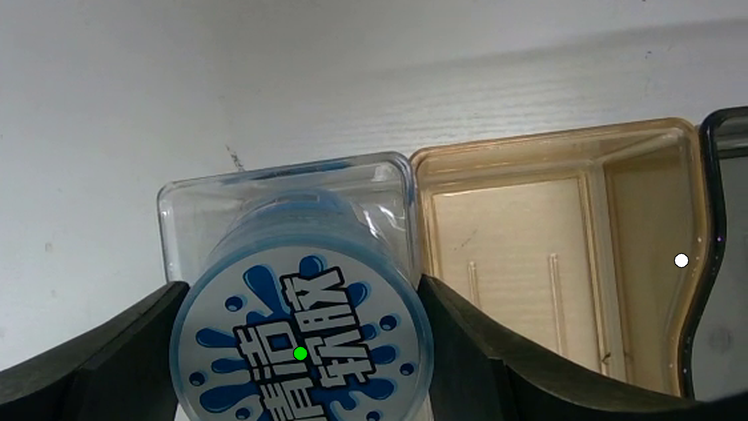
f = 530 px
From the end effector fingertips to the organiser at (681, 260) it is 111 mm.
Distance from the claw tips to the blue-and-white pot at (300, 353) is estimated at 34 mm.
